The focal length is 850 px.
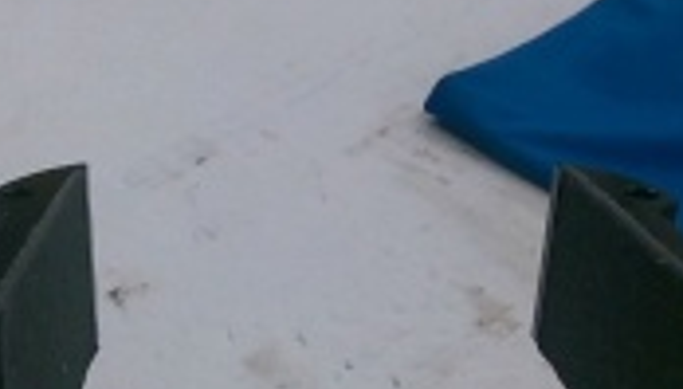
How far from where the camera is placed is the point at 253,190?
0.309m

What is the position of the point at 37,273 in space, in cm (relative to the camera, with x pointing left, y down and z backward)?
(3.1, 0.8, -8.3)

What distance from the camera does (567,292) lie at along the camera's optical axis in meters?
0.108

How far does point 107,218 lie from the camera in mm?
286

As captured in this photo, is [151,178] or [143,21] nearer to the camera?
[151,178]

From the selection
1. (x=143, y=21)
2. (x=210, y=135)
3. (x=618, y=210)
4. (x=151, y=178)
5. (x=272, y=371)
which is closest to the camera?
(x=618, y=210)

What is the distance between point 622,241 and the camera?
0.311 ft

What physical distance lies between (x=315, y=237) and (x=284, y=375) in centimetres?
6.4

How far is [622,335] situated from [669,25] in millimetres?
356

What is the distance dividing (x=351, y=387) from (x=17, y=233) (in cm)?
16.7

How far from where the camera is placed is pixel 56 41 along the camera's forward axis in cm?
38.5

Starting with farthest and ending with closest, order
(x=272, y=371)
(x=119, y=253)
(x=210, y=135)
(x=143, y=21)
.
(x=143, y=21) → (x=210, y=135) → (x=119, y=253) → (x=272, y=371)

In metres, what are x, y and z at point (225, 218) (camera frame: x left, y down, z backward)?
(0.041, 0.008, -0.294)

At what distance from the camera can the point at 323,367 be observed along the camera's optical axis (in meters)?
0.245

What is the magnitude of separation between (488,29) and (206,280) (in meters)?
0.245

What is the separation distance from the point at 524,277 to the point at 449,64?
0.151 metres

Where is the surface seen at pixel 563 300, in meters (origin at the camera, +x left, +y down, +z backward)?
(-0.027, 0.013, -0.109)

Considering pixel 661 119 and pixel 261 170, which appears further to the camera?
pixel 661 119

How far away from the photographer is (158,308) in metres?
0.255

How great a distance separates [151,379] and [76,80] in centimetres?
17.3

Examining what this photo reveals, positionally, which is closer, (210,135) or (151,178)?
(151,178)

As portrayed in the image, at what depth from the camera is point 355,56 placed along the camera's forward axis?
40.7cm

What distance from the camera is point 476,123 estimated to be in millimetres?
348
